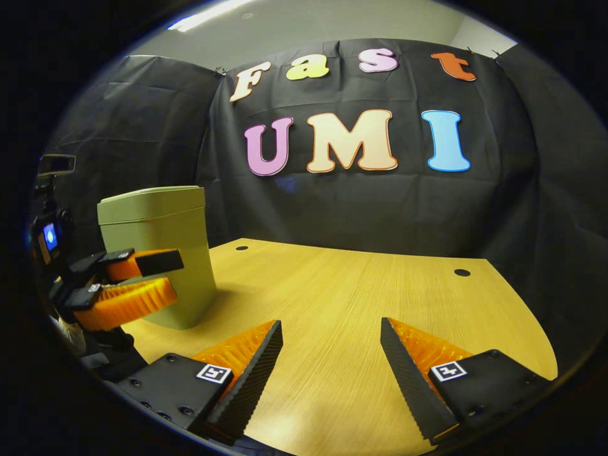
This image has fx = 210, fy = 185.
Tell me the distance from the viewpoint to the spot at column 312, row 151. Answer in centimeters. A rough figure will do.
roughly 77 centimeters

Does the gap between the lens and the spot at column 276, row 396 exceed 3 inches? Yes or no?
yes

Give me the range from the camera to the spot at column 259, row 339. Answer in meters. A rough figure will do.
roughly 0.11 meters

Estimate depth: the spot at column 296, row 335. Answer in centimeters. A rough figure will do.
roughly 28 centimeters

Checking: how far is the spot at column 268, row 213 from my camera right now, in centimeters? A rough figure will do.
roughly 91 centimeters

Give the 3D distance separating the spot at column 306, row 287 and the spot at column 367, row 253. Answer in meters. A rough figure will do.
roughly 0.30 meters

